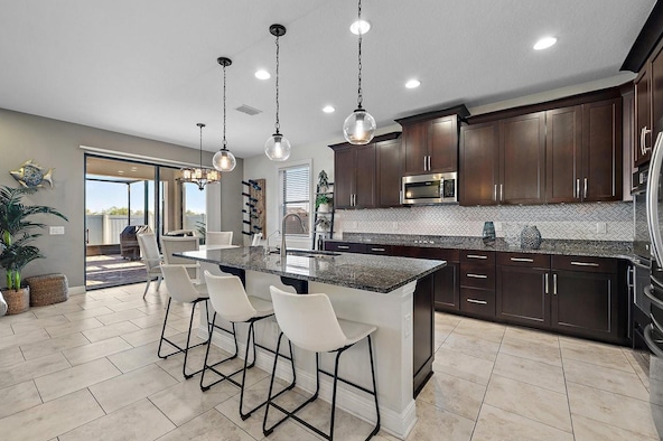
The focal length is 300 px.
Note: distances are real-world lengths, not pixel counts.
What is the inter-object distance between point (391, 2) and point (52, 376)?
3.87 metres

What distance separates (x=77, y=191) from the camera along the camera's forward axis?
4.91 metres

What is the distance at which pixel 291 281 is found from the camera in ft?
6.97

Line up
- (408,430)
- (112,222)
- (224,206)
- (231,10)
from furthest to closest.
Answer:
(224,206), (112,222), (231,10), (408,430)

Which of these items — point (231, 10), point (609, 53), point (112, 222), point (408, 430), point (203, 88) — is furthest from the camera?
point (112, 222)

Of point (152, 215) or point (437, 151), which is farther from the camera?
point (152, 215)

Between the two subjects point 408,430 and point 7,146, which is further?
point 7,146

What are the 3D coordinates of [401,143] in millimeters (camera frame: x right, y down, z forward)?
(1044, -1146, 4608)

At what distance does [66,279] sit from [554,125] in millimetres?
6975

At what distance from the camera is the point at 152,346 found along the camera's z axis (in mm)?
2918

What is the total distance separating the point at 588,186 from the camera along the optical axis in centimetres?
333

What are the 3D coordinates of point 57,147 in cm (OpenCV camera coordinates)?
(-431, -115, 470)

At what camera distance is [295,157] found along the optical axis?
6.46m

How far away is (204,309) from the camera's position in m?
3.06

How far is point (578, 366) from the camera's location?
2.57 meters

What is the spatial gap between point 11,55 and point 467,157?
5050 mm

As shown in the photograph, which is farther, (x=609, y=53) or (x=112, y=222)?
(x=112, y=222)

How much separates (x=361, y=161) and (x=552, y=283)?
3.08 metres

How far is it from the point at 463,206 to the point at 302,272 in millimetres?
3219

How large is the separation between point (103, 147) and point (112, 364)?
13.8 ft

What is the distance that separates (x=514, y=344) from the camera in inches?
119

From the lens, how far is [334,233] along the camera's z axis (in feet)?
19.0

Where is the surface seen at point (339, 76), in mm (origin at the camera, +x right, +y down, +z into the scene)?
(88, -1582, 3386)
